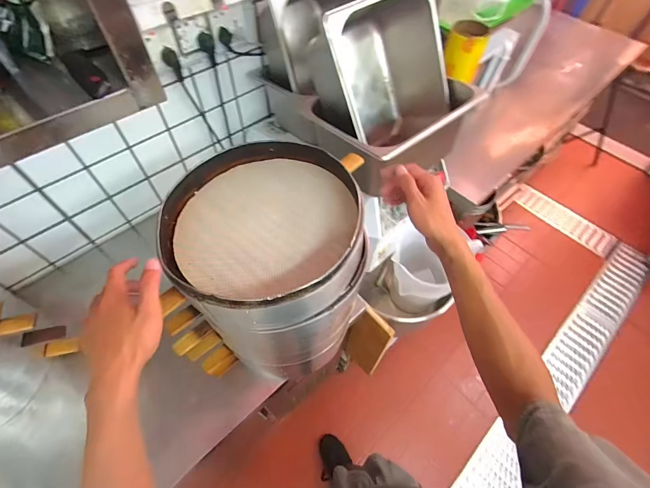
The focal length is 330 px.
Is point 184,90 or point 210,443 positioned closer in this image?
point 210,443

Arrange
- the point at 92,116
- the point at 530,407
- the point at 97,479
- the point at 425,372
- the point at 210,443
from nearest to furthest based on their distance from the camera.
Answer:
the point at 97,479 < the point at 530,407 < the point at 92,116 < the point at 210,443 < the point at 425,372

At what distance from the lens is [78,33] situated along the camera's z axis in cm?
48.9

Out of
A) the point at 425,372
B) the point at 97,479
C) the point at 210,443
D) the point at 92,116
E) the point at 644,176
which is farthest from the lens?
the point at 644,176

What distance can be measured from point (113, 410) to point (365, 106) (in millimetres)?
746

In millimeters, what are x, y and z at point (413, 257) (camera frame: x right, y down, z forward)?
(239, 36, 888)

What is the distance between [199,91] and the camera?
0.787 meters

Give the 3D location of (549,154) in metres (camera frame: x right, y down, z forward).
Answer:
(1.260, -0.502, 1.837)

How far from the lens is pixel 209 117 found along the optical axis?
2.798 feet

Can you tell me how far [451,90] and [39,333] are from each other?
0.990 metres

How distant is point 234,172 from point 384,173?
24.6cm

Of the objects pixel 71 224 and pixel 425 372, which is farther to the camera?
pixel 425 372

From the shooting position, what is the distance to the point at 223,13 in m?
0.704

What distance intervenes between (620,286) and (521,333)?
192.6 cm

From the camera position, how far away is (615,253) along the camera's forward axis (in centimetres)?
179.4

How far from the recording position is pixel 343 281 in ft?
1.488

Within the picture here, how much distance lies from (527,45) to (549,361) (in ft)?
4.553

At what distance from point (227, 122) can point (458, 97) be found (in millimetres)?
584

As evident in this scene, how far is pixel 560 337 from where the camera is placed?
162.4cm

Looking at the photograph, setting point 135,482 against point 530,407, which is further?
point 530,407

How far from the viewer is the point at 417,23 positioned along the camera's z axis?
66.5cm

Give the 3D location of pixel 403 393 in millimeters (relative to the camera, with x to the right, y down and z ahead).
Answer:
(362, 690, 1514)

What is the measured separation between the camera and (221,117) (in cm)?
87.0
